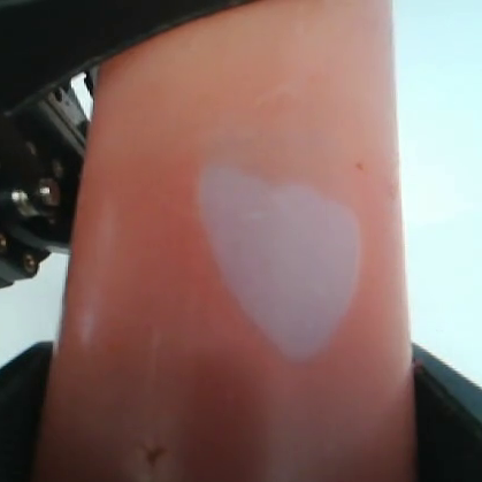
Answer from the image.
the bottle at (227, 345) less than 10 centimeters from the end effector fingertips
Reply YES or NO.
YES
